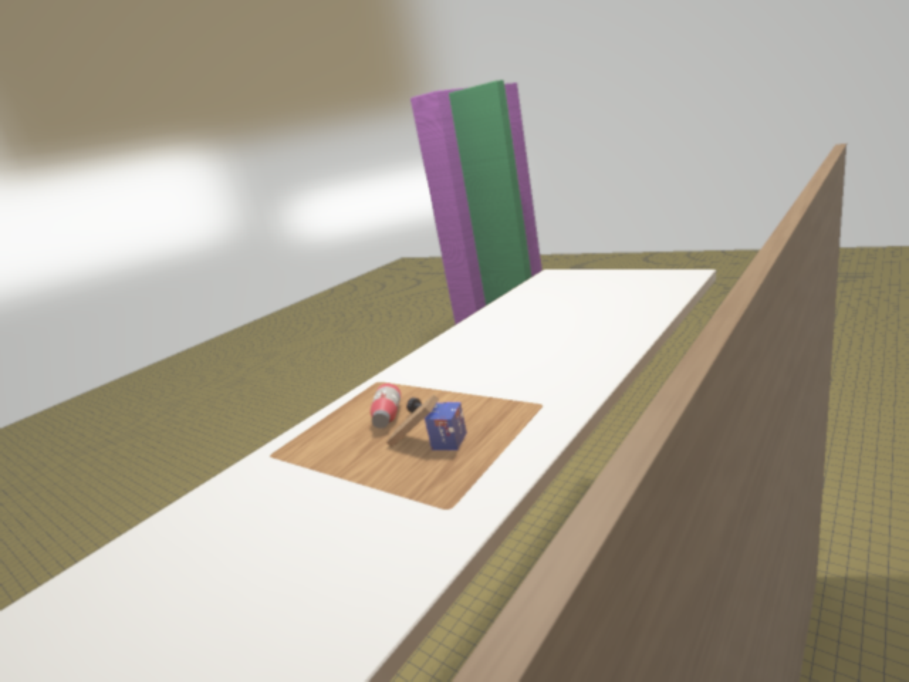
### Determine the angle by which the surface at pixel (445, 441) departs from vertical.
0°

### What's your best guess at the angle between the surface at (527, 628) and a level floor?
0°

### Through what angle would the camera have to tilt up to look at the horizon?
21°

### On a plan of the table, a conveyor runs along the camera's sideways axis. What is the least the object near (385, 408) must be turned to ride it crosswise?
6°

